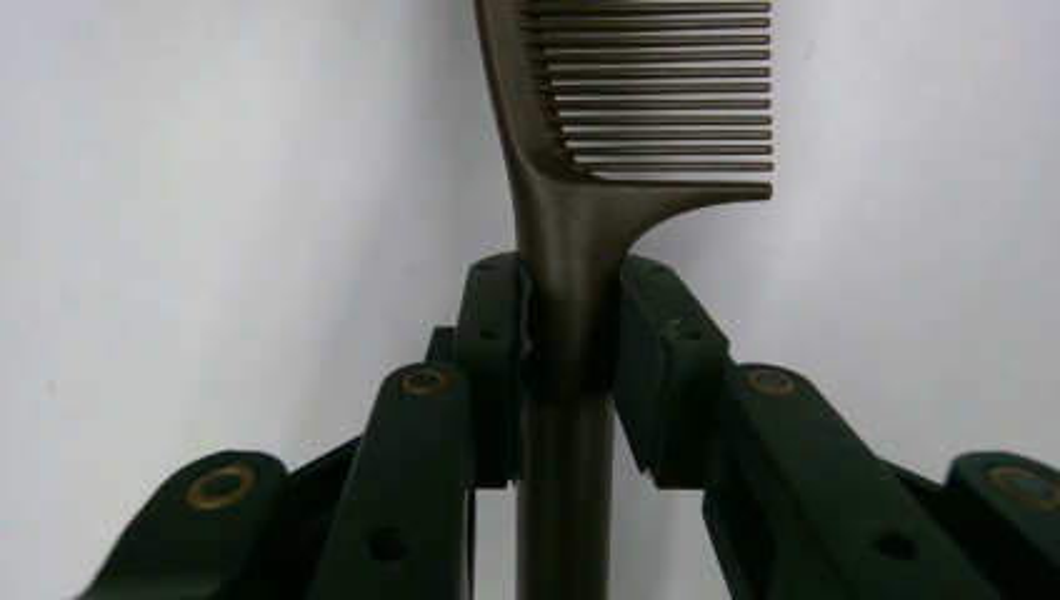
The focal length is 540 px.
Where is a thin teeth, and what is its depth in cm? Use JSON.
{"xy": [623, 56], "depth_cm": 9.4}
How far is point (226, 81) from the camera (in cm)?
14.8
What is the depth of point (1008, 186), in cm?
12.5
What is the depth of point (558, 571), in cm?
9.9
